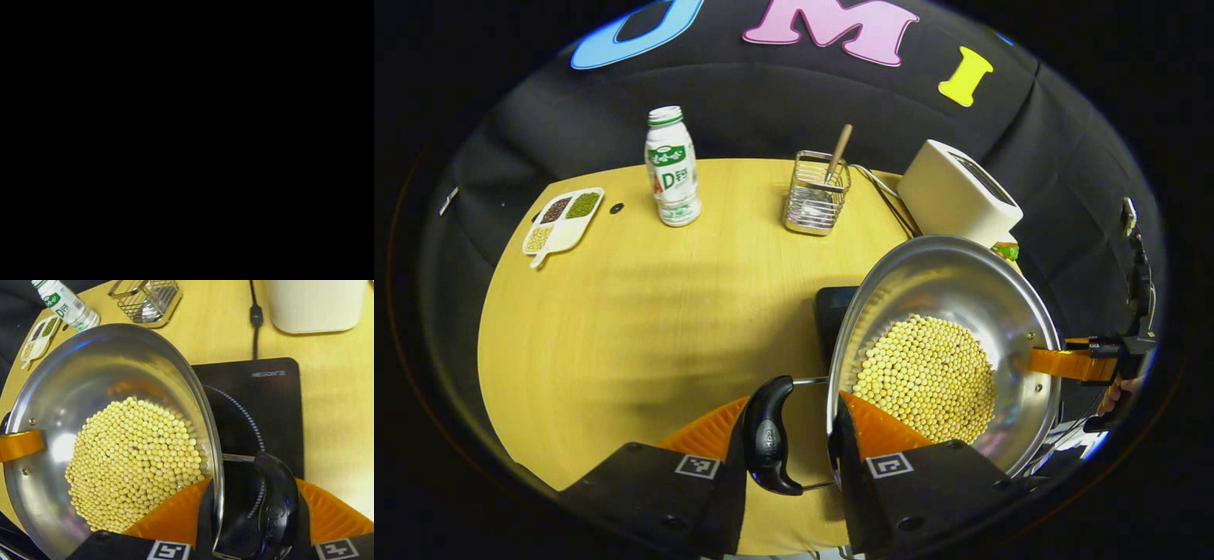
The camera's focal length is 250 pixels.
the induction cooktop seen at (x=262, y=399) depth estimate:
23 centimetres
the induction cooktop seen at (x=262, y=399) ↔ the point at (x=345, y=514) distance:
16 centimetres
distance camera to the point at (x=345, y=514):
9 centimetres
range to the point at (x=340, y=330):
24 centimetres
